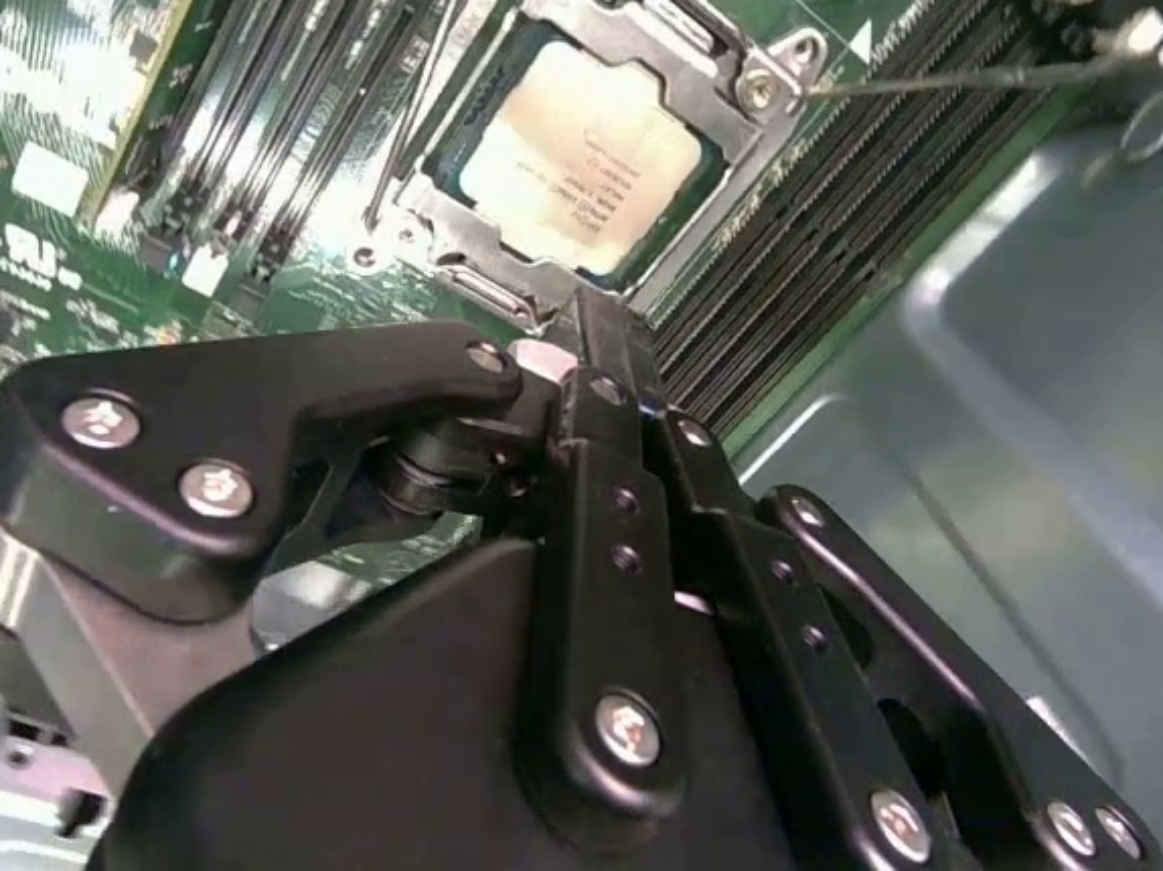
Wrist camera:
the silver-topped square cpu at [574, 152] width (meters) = 0.044
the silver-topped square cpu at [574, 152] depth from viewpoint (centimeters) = 17.5
